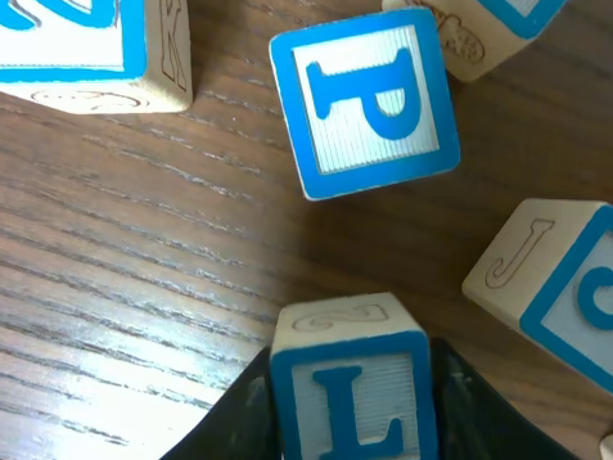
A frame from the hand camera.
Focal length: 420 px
Q1. What depth does the camera see the spot at pixel column 379, row 271 at? Report lengths in centimeters.
A1. approx. 10.7 cm

Q2. Which has the lower depth value, the spot at pixel column 370, row 431 or the spot at pixel column 192, row 112?
A2. the spot at pixel column 370, row 431

Q3. Is the spot at pixel column 63, row 67 farther from the camera than the spot at pixel column 235, row 314?
A3. no

Q4. Let me know the depth of the spot at pixel column 497, row 407. Report lengths in centimeters.
A4. approx. 6.1 cm

Q5. From this vantage point, how far off is the spot at pixel column 275, row 266? Report lengths in centimeters.
A5. approx. 10.7 cm

